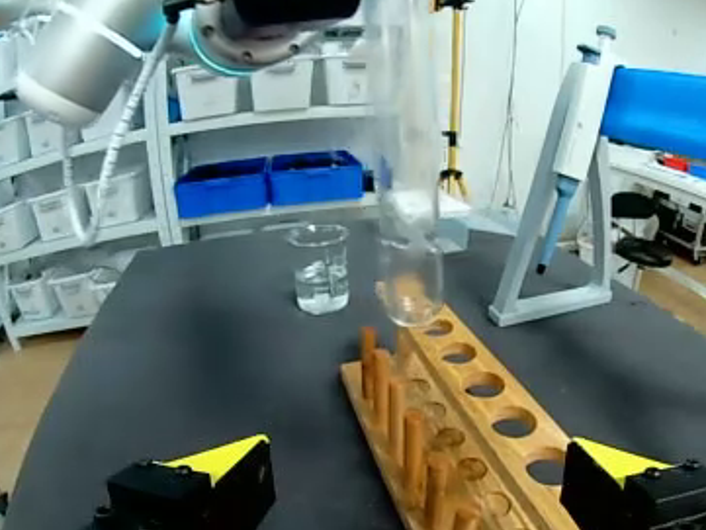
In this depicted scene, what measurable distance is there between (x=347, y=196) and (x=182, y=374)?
153.6cm

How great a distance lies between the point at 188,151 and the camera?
7.042 feet

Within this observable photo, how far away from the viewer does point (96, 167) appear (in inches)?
78.21

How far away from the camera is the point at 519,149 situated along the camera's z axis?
2550mm

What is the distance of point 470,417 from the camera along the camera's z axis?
176 mm

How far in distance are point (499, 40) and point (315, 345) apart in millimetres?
2577

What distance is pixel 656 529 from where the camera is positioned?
1.91 inches

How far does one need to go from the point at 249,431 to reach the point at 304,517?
0.301ft

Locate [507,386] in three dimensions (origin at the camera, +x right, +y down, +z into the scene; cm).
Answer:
(7.7, 6.1, 19.1)

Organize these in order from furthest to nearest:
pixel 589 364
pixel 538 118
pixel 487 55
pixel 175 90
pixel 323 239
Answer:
1. pixel 538 118
2. pixel 487 55
3. pixel 175 90
4. pixel 323 239
5. pixel 589 364

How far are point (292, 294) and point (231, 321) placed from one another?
87 mm

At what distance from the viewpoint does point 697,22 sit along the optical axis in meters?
2.367

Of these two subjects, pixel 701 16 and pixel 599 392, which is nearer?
pixel 599 392

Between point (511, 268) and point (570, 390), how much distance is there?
139 millimetres

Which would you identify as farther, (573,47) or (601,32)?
(573,47)

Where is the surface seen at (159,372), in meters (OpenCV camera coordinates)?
(-0.192, 0.098, 0.361)

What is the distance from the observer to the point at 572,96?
0.319m

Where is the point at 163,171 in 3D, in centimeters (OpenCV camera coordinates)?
(-85.5, -42.3, 167.7)

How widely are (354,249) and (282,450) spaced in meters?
0.395

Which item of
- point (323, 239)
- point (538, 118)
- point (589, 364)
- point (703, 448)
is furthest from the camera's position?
point (538, 118)

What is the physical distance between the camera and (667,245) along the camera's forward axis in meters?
2.657

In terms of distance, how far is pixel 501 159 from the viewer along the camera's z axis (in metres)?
2.548

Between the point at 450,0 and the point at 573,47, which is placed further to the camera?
the point at 573,47
